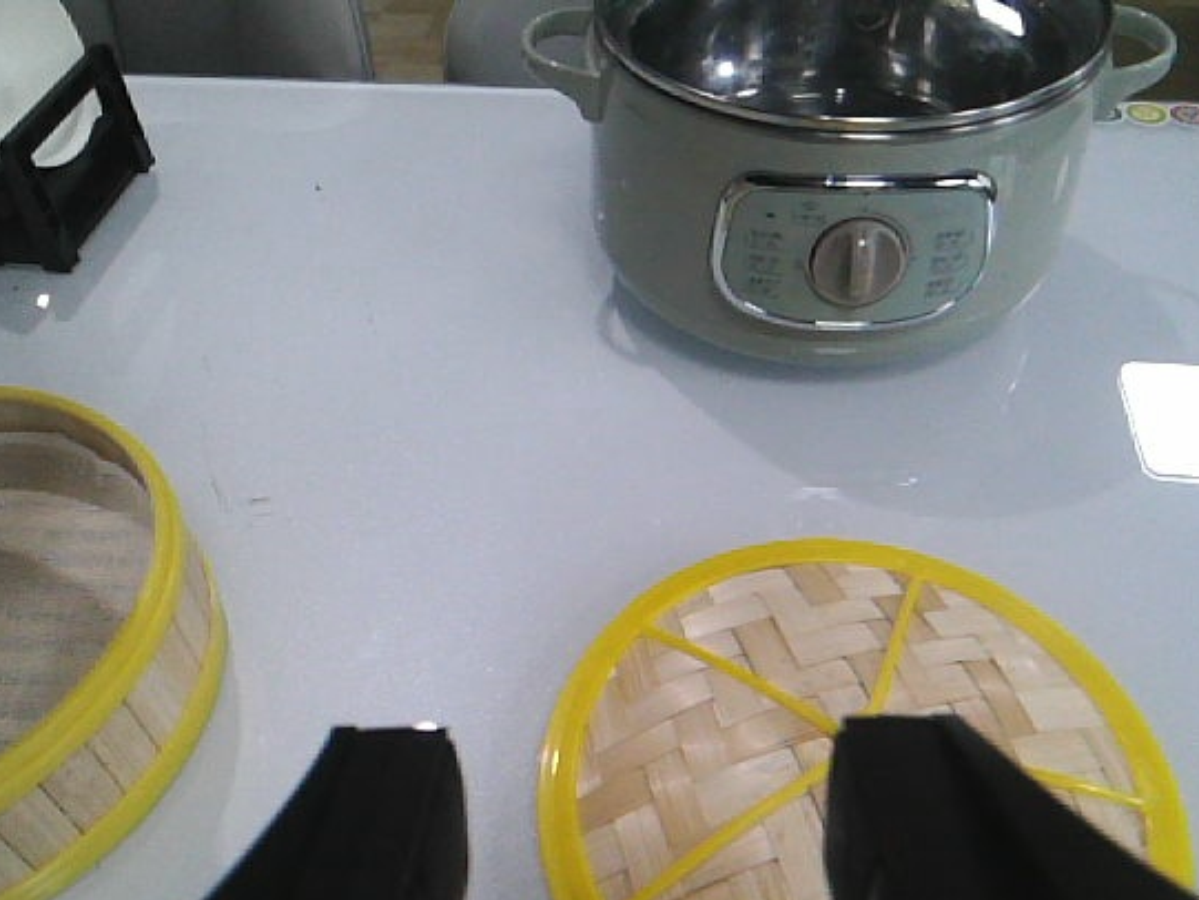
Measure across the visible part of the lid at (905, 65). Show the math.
True size ≈ 19.9 cm
Endpoints: (626, 65), (1098, 65)
Apparent size = 1098 - 626 = 472 px
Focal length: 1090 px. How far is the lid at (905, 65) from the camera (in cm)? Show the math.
Distance from the camera = focal length * true size / apparent size = 1090 * 19.9 / 472 = 46.0 cm
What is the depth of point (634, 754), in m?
0.38
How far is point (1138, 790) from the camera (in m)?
0.37
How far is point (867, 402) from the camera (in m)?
0.54
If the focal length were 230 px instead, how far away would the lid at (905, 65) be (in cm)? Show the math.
Distance from the camera = focal length * true size / apparent size = 230 * 19.9 / 472 = 9.7 cm
